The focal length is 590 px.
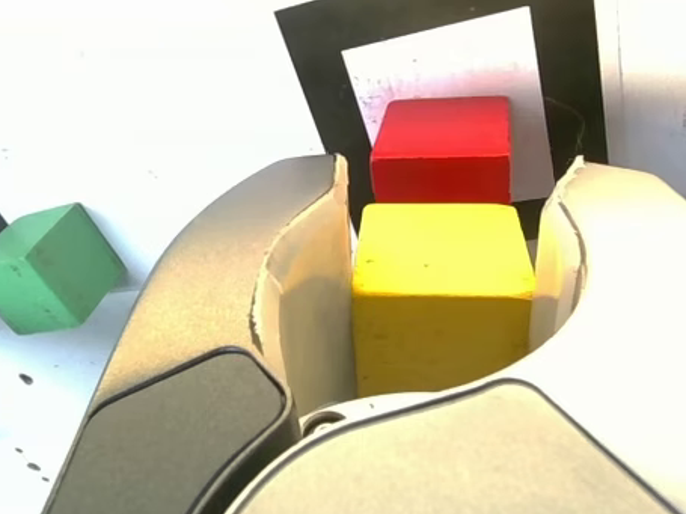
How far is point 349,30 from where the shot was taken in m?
0.189

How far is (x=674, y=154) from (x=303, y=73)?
12.8 cm

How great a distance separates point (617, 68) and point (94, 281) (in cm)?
22.8

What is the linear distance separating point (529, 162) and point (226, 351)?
0.525 feet

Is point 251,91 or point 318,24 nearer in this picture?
point 318,24

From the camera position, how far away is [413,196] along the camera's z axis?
17.9 centimetres

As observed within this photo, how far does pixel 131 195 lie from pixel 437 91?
5.53 inches

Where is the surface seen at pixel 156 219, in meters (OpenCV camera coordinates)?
(-0.083, -0.017, 0.262)

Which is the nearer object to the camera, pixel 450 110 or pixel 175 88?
pixel 450 110

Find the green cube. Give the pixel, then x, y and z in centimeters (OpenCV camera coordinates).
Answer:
[44,266], at (-12.4, 0.4, 24.5)

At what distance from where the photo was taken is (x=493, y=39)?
18.1 centimetres

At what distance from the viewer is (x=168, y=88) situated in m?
0.217

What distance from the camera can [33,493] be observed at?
482 millimetres

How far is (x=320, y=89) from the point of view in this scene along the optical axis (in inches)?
8.06

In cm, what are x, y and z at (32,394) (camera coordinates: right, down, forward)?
(-20.0, 8.8, 38.4)

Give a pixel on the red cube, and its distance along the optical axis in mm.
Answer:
(442, 148), 172 mm

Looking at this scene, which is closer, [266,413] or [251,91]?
[266,413]

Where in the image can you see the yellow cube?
(442, 296)

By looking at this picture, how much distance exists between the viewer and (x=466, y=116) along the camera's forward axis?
7.25 inches

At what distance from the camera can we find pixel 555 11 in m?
0.172
